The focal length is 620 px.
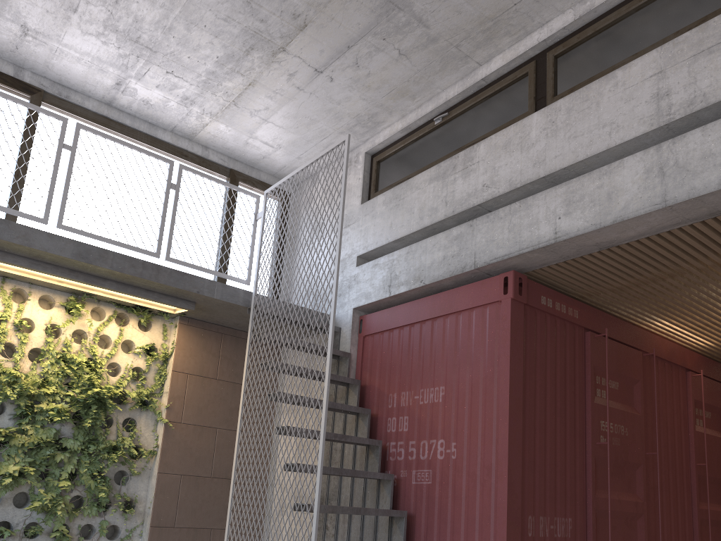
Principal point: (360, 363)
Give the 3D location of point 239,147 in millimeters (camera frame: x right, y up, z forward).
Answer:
(-1356, 2411, 6896)

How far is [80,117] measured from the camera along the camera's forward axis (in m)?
6.12

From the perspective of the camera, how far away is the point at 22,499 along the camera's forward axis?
18.1 feet

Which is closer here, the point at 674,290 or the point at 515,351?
the point at 515,351

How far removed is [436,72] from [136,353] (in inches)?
152

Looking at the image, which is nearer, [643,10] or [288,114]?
[643,10]

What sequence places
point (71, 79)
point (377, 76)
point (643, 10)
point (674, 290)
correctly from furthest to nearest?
point (71, 79)
point (377, 76)
point (674, 290)
point (643, 10)

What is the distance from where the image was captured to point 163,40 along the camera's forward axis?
5.33 m

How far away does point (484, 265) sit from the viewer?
4.88 m

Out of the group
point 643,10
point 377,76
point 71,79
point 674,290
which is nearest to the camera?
point 643,10

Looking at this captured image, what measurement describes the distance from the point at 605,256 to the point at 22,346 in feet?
16.2

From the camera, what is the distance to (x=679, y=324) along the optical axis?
5.99 meters

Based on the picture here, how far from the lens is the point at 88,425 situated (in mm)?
5524

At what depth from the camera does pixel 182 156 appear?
22.1 feet

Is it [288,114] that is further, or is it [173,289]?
[288,114]

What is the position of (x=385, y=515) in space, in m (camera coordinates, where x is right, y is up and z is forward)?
(0.20, -1.20, 4.90)

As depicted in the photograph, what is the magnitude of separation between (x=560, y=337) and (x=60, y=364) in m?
4.46

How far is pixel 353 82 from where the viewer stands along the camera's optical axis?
18.6ft

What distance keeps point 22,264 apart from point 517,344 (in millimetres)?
3959

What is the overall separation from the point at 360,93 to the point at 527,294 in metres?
2.59

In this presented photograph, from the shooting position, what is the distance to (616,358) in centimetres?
556

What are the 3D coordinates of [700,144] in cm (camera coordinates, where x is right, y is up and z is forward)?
(202, 130, 367)

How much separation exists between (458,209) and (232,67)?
96.3 inches
